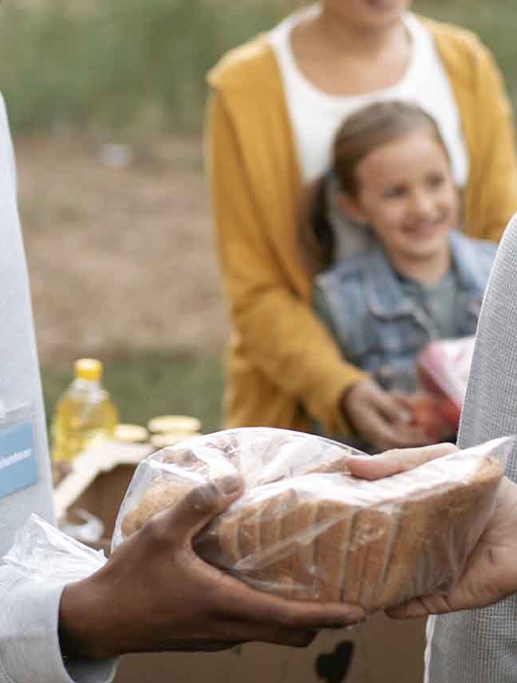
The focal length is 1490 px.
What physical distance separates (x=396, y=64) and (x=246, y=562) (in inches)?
91.3

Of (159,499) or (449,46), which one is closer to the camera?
(159,499)

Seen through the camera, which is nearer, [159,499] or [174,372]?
[159,499]

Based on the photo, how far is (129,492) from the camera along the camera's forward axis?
1544 mm

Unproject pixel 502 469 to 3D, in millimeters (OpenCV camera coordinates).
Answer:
(234, 123, 1444)

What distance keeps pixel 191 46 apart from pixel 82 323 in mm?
3746

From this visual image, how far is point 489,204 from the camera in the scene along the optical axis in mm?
3481

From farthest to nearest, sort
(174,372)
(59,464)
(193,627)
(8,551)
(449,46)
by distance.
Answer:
1. (174,372)
2. (449,46)
3. (59,464)
4. (8,551)
5. (193,627)

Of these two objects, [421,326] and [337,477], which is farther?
[421,326]

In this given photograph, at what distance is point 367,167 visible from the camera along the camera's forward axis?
10.7 ft

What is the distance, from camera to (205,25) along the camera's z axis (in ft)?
36.2

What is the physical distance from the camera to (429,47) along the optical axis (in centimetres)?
357

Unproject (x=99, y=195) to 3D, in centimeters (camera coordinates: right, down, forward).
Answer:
(-109, -99, 1010)

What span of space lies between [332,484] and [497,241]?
7.03ft

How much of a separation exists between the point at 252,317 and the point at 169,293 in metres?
5.18

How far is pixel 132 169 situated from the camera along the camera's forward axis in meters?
10.7

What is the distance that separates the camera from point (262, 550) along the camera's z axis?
1.40m

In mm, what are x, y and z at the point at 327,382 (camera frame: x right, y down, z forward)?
(149, 89, 3260)

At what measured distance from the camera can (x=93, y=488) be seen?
2820mm

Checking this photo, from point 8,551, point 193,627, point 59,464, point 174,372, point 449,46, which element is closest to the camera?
point 193,627

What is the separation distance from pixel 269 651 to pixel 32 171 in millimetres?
8217

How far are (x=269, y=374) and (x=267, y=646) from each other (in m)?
0.94

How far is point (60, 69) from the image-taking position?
11044mm
